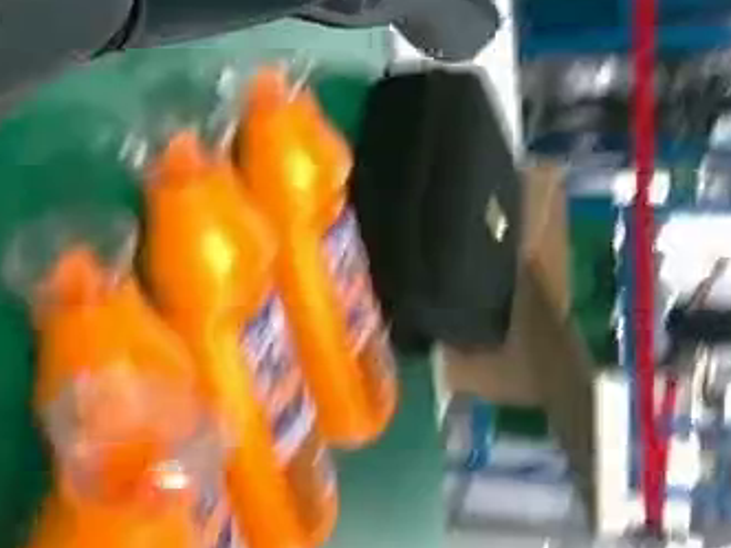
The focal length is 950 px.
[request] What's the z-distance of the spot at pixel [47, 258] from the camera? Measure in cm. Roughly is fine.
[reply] Maybe 44 centimetres.
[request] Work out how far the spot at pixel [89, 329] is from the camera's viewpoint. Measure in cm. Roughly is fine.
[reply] 43 centimetres or so.
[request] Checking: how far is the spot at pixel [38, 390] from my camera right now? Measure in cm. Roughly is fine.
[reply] Roughly 44 centimetres from the viewpoint.
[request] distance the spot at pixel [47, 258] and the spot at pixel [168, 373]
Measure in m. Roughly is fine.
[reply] Around 0.08 metres, point to point.
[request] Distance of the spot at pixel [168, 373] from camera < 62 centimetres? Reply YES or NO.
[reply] YES
